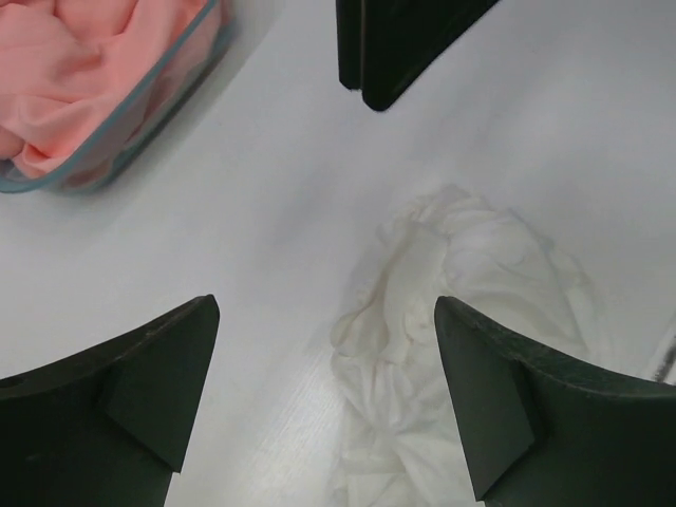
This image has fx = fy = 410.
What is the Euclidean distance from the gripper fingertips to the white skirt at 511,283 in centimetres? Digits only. 30.5
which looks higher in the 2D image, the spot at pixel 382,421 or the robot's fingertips the robot's fingertips
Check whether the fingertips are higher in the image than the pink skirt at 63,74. no
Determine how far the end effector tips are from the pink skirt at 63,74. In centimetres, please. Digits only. 44.3
